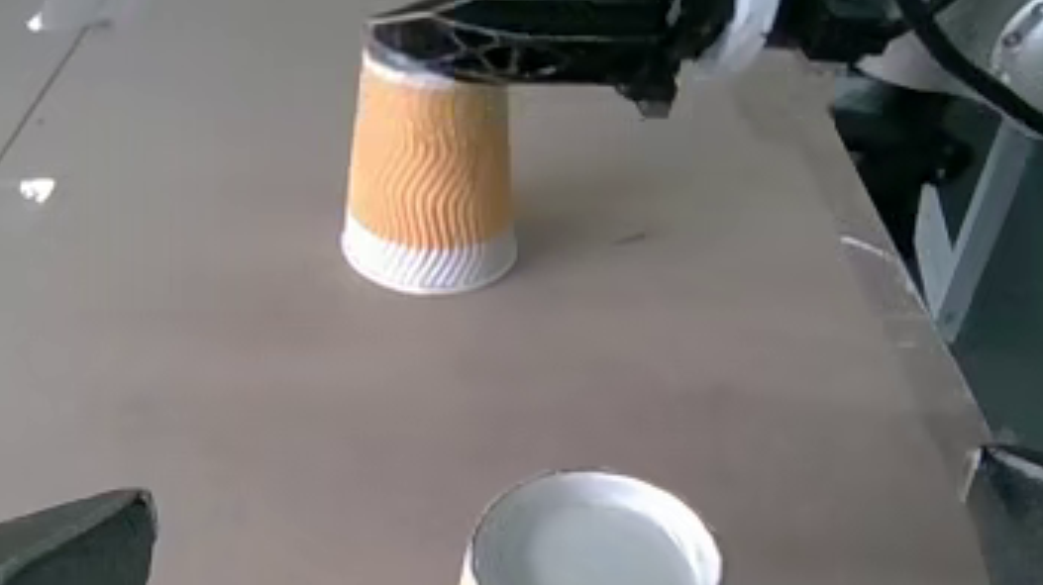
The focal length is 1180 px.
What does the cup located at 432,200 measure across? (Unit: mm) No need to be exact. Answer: Close to 57 mm.
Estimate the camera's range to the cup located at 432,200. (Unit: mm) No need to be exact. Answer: It's 421 mm away.
